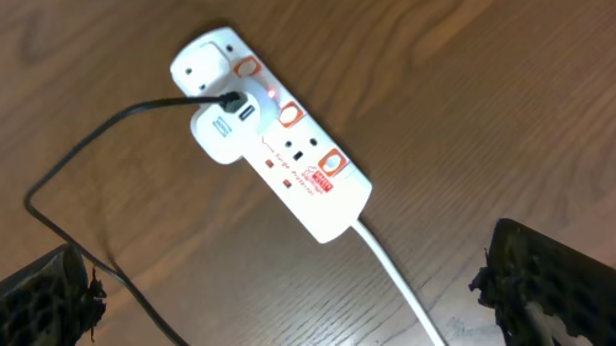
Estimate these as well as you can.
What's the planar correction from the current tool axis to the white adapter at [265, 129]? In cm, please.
0.8 left and 7.5 down
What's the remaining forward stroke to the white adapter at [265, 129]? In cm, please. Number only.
23.4
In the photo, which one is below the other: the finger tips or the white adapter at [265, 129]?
the finger tips
